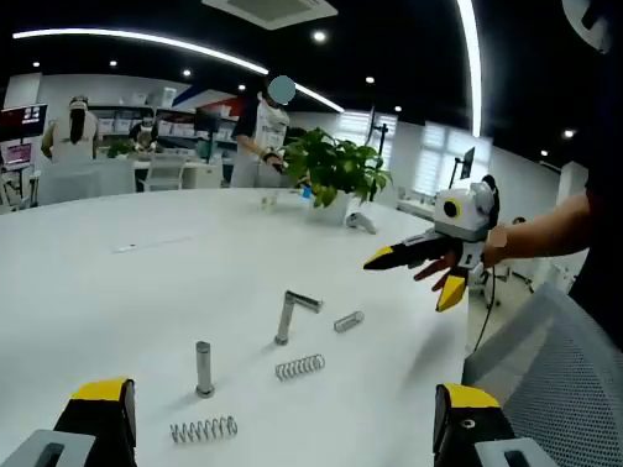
Query: Which of pixel 401,106 and pixel 152,299 is the camera farther from?
Result: Pixel 401,106 is more distant.
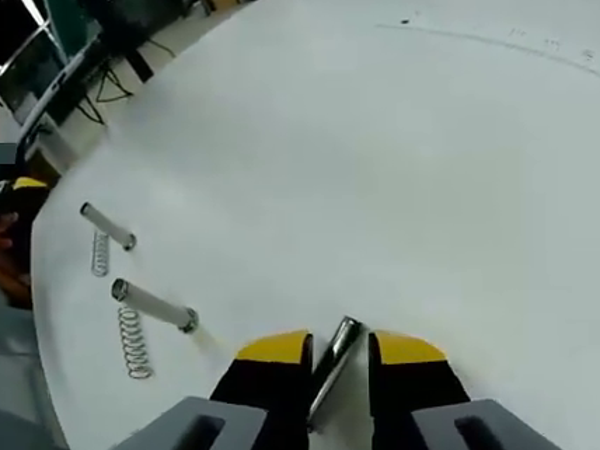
Query: Which of pixel 289,28 and pixel 358,293 is the camera farther from?
Result: Pixel 289,28 is more distant.
